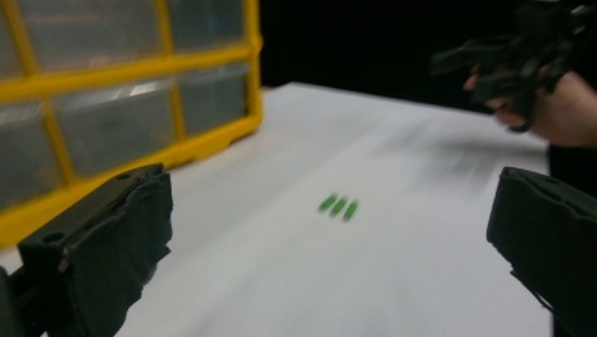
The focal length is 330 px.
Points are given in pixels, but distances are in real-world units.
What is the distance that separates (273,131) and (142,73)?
0.682ft

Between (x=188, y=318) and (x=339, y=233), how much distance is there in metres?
0.133

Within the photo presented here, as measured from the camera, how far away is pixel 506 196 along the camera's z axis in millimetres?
84

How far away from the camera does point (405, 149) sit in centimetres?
43.0

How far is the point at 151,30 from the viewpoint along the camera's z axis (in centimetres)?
31.0

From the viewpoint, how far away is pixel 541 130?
0.393 meters

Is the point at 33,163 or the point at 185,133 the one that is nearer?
the point at 33,163

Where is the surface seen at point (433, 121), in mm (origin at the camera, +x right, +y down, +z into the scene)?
(222, -77, 531)

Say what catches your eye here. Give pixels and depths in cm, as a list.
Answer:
- green pegs [339,206]: 31.0 cm

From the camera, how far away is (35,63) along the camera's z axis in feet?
0.793

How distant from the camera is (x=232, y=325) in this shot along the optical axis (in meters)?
0.196

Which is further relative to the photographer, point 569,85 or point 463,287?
point 569,85

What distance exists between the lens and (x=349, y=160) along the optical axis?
39.8 centimetres

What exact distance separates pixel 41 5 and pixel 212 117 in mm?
197

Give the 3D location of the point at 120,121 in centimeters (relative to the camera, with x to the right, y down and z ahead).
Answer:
(-17.1, -4.5, 30.9)

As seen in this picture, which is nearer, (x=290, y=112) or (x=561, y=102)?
(x=561, y=102)

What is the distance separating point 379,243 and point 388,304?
0.060 m

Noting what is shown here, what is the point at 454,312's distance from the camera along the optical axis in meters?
0.207
